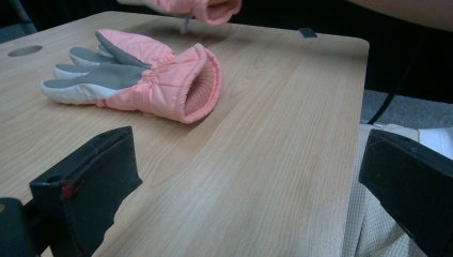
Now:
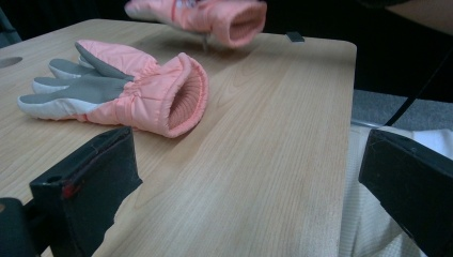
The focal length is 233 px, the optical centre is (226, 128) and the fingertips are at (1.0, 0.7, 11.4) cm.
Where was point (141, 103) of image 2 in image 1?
[159, 89]
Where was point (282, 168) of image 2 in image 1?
[292, 156]
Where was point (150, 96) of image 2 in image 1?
[167, 83]
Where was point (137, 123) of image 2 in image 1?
[153, 109]
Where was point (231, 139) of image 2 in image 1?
[243, 127]
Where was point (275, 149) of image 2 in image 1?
[285, 138]
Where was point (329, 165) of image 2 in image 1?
[338, 155]
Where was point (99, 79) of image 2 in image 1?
[118, 67]
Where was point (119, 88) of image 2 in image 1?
[137, 76]
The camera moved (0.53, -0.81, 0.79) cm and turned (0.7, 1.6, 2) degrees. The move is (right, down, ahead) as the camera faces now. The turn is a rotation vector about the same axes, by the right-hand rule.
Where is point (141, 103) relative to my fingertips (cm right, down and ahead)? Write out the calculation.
Same point in image 1: (159, 89)
Lens distortion: small, but the point shifts too little to triangulate reliably
Depth ≈ 19.8 cm
Right of the camera = (x − centre x) × depth / focal length = (141 − 226) × 19.8 / 233 = -7.2 cm
Down from the camera = (y − centre y) × depth / focal length = (103 − 128) × 19.8 / 233 = -2.1 cm
Offset = (right, down, depth) − fingertips = (-7.2, -2.1, 19.8) − (1.0, 0.7, 11.4) = (-8.2, -2.8, 8.4) cm
Between the fingers? no
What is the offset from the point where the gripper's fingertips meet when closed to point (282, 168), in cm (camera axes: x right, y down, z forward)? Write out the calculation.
Same point in image 1: (292, 156)
Lens distortion: small
Corrected for the turn = (292, 156) rotated by (-0.7, -1.6, -2) degrees = (286, 156)
Parallax in y = 156 − 168 = -12 px
Pixels from centre = 156 − 128 = 28 px
Depth = (focal length × move down − pixels from centre × move ahead) / parallax = (233 × (-0.81) − 28 × 0.79) / (-12) = (-188.73 − 22.12) / (-12) = -210.85 / (-12) = 17.6 cm
Right of the camera = (x − centre x) × depth / focal length = (282 − 226) × 17.6 / 233 = 4.2 cm
Down from the camera = (y − centre y) × depth / focal length = (168 − 128) × 17.6 / 233 = 3.0 cm
Offset = (right, down, depth) − fingertips = (4.2, 3.0, 17.6) − (1.0, 0.7, 11.4) = (3.2, 2.3, 6.2) cm
Between the fingers? no
